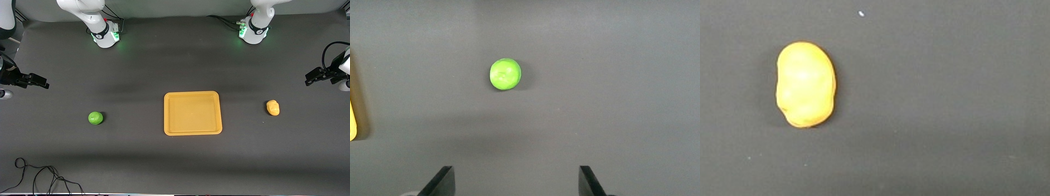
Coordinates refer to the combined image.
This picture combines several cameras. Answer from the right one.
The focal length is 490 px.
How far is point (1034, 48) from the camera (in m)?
0.552
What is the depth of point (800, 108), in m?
0.520
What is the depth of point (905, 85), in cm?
56.3
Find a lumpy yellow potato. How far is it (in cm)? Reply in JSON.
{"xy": [804, 85], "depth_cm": 51.3}
